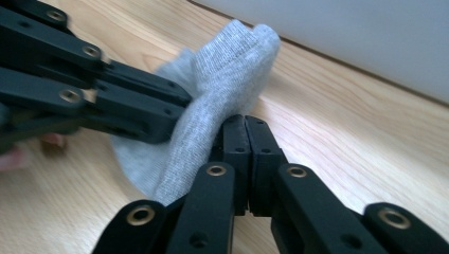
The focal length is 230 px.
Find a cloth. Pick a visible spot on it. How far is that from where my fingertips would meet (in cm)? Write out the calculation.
Where the fingertips would meet: at (242, 140), depth ≈ 11.2 cm
Cloth: at (220, 73), depth ≈ 8.8 cm
Ahead = object depth - fingertip depth = 8.8 - 11.2 = -2.4 cm
Right of the fingertips ≈ -1.0 cm
Down from the fingertips ≈ -2.7 cm
Straight-line distance = sqrt(ahead^2 + right^2 + down^2) = sqrt((-2.4)^2 + (-1.0)^2 + (-2.7)^2) = 3.7 cm
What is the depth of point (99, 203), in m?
0.115
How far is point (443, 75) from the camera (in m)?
0.113
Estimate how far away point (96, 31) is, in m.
0.186
